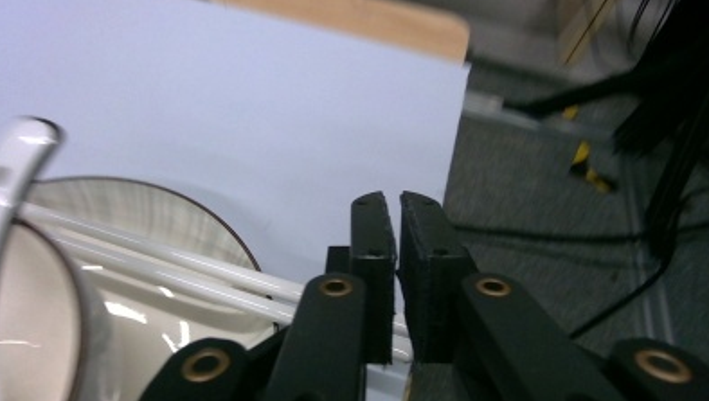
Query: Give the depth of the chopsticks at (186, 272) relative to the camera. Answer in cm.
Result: 16.1 centimeters
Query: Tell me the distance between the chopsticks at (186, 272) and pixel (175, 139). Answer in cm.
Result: 10.0 centimeters
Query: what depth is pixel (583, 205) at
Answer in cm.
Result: 110.7 centimeters
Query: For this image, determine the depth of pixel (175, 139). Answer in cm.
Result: 22.8 centimeters
